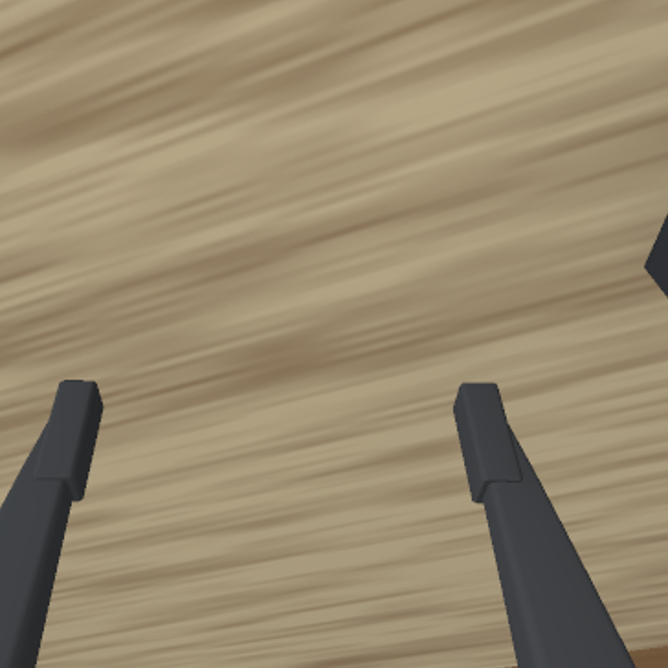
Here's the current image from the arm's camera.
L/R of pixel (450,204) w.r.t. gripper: right
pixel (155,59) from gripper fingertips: 6 cm
